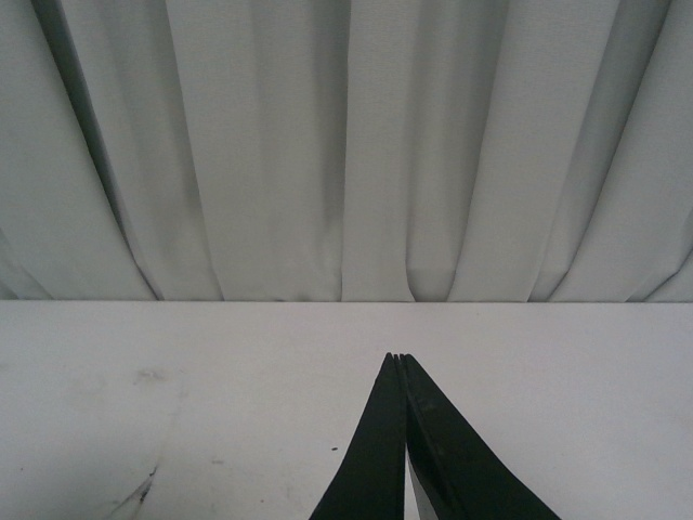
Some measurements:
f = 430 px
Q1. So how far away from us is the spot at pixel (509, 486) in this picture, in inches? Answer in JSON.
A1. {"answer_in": 2.4}

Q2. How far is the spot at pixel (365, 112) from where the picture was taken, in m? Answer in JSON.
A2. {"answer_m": 0.360}

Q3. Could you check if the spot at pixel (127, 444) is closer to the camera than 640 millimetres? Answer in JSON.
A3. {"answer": true}

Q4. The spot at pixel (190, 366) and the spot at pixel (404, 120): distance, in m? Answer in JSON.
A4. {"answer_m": 0.321}

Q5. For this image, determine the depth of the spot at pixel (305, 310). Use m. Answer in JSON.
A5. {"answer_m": 0.516}

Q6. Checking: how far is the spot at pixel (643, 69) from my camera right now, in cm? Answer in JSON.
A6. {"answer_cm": 36.3}

